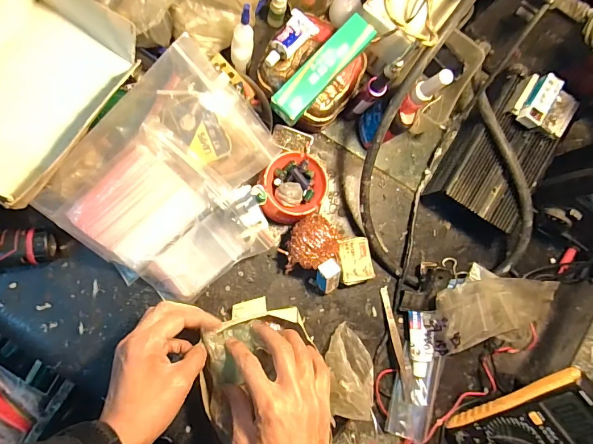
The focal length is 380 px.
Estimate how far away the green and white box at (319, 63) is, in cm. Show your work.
Edge pixels: (367, 19), (278, 116)
True size ≈ 14.7 cm
Size in the image = √((367 − 278)² + (116 − 19)²) = 132 px
Distance from the camera = focal length × true size ÷ size in the image = 380 × 14.7 ÷ 132 = 42.3 cm
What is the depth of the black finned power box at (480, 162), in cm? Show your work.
Edge pixels: (523, 68), (455, 203)
True size ≈ 19.8 cm
Size in the image = √((523 − 455)² + (203 − 68)²) = 151 px
Distance from the camera = focal length × true size ÷ size in the image = 380 × 19.8 ÷ 151 = 49.8 cm
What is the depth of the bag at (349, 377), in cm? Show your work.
Edge pixels: (344, 321), (357, 421)
True size ≈ 12.0 cm
Size in the image = √((357 − 344)² + (421 − 321)²) = 101 px
Distance from the camera = focal length × true size ÷ size in the image = 380 × 12.0 ÷ 101 = 45.1 cm
